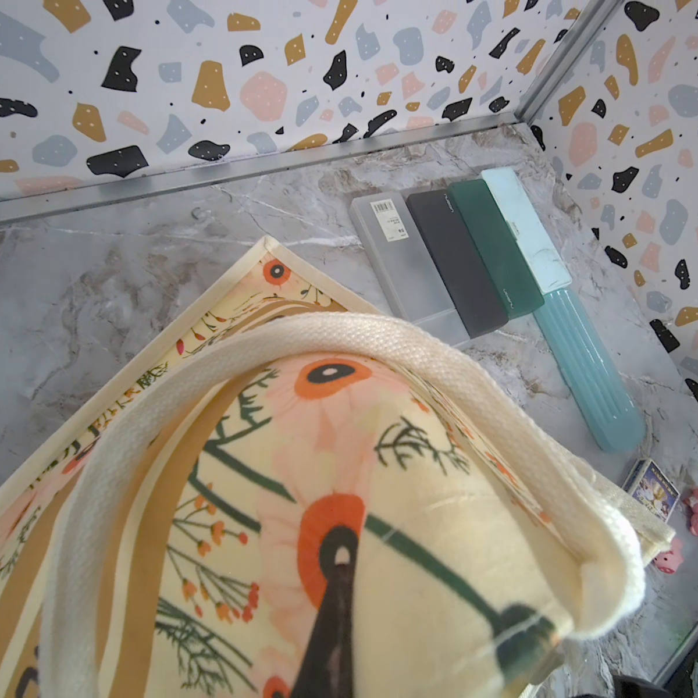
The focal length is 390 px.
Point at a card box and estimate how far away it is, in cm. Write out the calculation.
Pixel: (649, 491)
Endpoints: (632, 470), (675, 504)
Span in the image = √((675 − 632)² + (504 − 470)²) = 55 px
Physical span ≈ 7.3 cm
Distance from the camera = focal length × physical span ÷ span in the image = 390 × 7.3 ÷ 55 = 51.8 cm
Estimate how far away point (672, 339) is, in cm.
67.1
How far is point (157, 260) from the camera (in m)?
0.410
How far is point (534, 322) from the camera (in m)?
0.555
